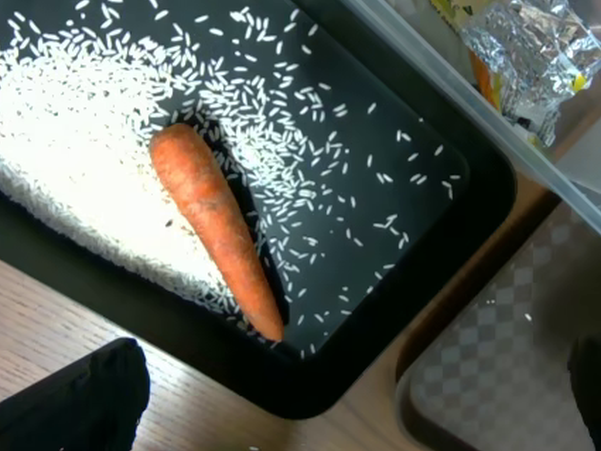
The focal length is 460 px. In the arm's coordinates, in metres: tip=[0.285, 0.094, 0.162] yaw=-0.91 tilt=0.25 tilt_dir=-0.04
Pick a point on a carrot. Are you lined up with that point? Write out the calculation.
Carrot: at (187, 167)
Where the gripper would land: (304, 179)
Offset right in the picture ≈ -0.058 m
Offset up in the picture ≈ 0.013 m
Picture right, in the arm's axes = (cos(yaw), sin(yaw)) = (cos(-0.91), sin(-0.91)) = (0.614, -0.790)
Picture up, in the arm's axes = (-sin(yaw), cos(yaw)) = (0.790, 0.614)
Move = offset right × picture right + offset up × picture up = -0.058 × (0.614, -0.790) + 0.013 × (0.790, 0.614) = (-0.025, 0.054) m
New position = tip + move = (0.285, 0.094) + (-0.025, 0.054) = (0.260, 0.148) m
Length of the move = √((-0.025)² + 0.054²) = 0.060 m
Lined up (within 0.02 m)? 0.060 ≥ 0.02, so no
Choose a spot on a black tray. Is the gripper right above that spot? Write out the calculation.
Black tray: at (293, 386)
Where the gripper would land: (304, 179)
Offset right in the picture ≈ -0.010 m
Offset up in the picture ≈ -0.125 m
Picture right, in the arm's axes = (cos(yaw), sin(yaw)) = (cos(-0.91), sin(-0.91)) = (0.614, -0.790)
Picture up, in the arm's axes = (-sin(yaw), cos(yaw)) = (0.790, 0.614)
Move = offset right × picture right + offset up × picture up = -0.010 × (0.614, -0.790) + (-0.125) × (0.790, 0.614) = (-0.105, -0.069) m
New position = tip + move = (0.285, 0.094) + (-0.105, -0.069) = (0.180, 0.025) m
Length of the move = √((-0.105)² + (-0.069)²) = 0.126 m
Lined up (within 0.02 m)? 0.126 ≥ 0.02, so no
